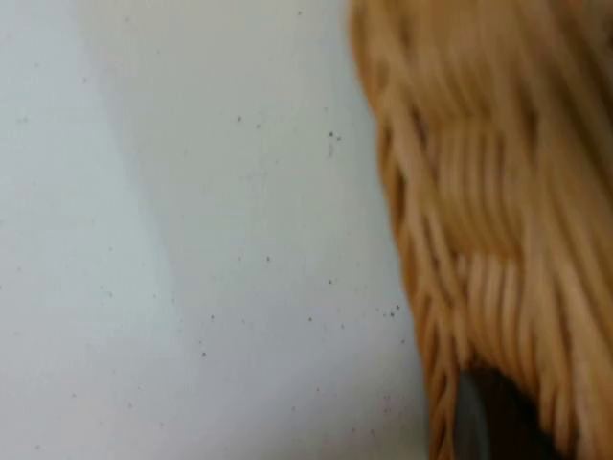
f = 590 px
In the depth comparison of pixel (389, 119) and pixel (564, 286), the closer one is pixel (564, 286).
From where the picture was taken, the wicker seen at (488, 249) is about 11.2 cm away.
From the viewpoint of this photo, pixel (502, 234) is 10.8 cm away.
Along the camera's viewing axis, pixel (81, 151) is 10.7 cm out.
